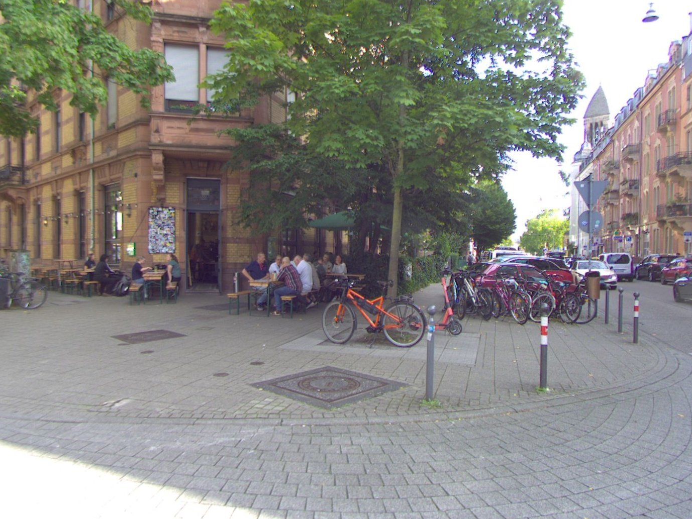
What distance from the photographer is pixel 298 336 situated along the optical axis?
857cm

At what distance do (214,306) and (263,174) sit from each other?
12.5 feet

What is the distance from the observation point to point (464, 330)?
32.2 ft

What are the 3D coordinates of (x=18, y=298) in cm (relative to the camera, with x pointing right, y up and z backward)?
(-809, -91, -1192)

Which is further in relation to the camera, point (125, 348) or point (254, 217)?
point (254, 217)

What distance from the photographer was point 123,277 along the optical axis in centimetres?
1552

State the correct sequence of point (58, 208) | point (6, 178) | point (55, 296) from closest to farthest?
point (55, 296) < point (58, 208) < point (6, 178)

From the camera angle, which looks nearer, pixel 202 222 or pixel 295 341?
pixel 295 341

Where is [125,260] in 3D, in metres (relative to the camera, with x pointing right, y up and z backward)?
(-7.24, -0.02, -16.04)

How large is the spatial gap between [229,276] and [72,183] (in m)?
8.45

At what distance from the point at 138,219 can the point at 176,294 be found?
2.59 m

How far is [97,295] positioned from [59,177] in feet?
25.2

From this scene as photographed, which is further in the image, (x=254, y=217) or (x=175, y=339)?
(x=254, y=217)

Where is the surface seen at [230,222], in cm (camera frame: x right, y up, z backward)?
(-377, 114, -1599)

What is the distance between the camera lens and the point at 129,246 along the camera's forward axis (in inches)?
624

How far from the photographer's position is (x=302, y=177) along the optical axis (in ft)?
41.5

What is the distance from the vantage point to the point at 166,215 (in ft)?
50.7

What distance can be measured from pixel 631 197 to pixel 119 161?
55300 millimetres

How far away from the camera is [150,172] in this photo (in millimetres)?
15305

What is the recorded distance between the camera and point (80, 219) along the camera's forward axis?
63.3 ft

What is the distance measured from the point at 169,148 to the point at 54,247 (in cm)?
1029

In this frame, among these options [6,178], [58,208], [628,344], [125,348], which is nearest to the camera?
[125,348]

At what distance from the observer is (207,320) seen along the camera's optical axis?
1020 cm
